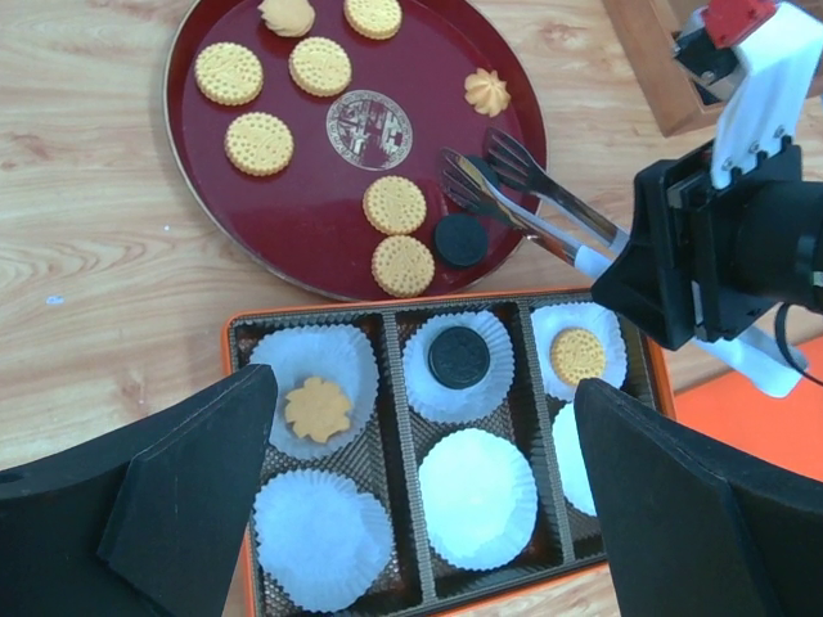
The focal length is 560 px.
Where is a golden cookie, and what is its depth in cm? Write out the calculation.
Position in the image: (228, 64)
Edges: (194, 73), (262, 73)
Size in pixels = 262 - 194 = 68 px
Physical size ~ 4.8 cm
Distance = focal length * physical size / size in pixels = 560 * 4.8 / 68 = 39.5 cm
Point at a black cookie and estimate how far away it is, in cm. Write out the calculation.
Position in the image: (458, 354)
Edges: (428, 357), (489, 357)
Size in pixels = 489 - 428 = 61 px
Physical size ~ 4.7 cm
Distance = focal length * physical size / size in pixels = 560 * 4.7 / 61 = 43.1 cm
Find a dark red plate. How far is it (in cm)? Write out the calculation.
Position in the image: (372, 134)
Edges: (174, 150), (545, 150)
Size in pixels = 545 - 174 = 371 px
Physical size ~ 29.7 cm
Distance = focal length * physical size / size in pixels = 560 * 29.7 / 371 = 44.8 cm
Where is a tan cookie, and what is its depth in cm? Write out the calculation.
Position in the image: (401, 266)
Edges: (372, 266), (434, 266)
Size in pixels = 434 - 372 = 62 px
Physical size ~ 4.7 cm
Distance = focal length * physical size / size in pixels = 560 * 4.7 / 62 = 42.5 cm
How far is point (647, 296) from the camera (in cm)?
30.7
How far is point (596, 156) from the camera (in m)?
0.525
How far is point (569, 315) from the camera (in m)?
0.462
